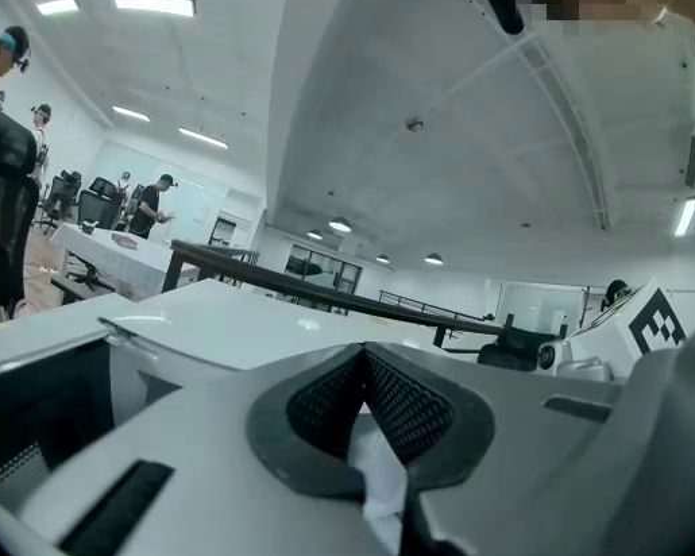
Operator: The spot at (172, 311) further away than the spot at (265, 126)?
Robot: no
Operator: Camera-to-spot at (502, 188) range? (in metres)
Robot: 2.87 meters
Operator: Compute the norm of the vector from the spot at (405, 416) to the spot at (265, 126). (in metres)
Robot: 4.84 meters
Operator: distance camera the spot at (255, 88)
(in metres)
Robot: 2.36 meters
